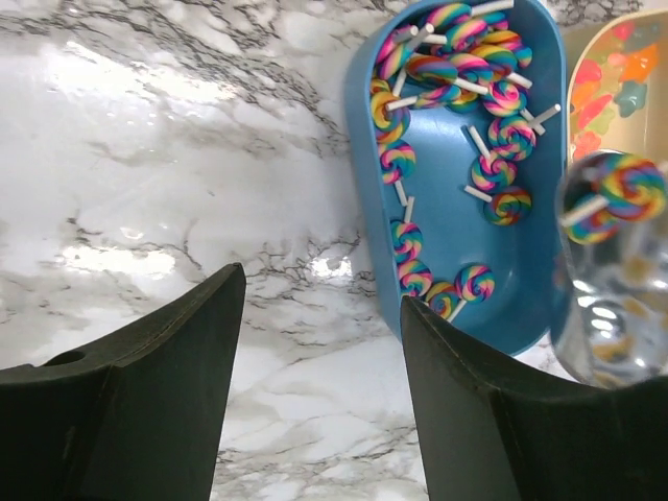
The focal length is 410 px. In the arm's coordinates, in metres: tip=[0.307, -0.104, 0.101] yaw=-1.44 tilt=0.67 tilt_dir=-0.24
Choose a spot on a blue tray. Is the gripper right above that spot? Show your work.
Blue tray: pixel (459, 219)
Where the gripper would land: (283, 251)
Error right in the image: about 0.106 m
Error up in the image: about 0.013 m
Image right, in the arm's axes = (cos(yaw), sin(yaw)) = (cos(-1.44), sin(-1.44)) = (0.130, -0.991)
Image up, in the arm's axes = (-sin(yaw), cos(yaw)) = (0.991, 0.130)
Move = error right * image right + error up * image up = 0.106 * (0.130, -0.991) + 0.013 * (0.991, 0.130) = (0.027, -0.103) m
New position = tip + move = (0.307, -0.104) + (0.027, -0.103) = (0.334, -0.207) m
Distance to move = sqrt(0.027^2 + (-0.103)^2) = 0.106 m
Lined up (within 0.02 m)? 0.106 >= 0.02, so no
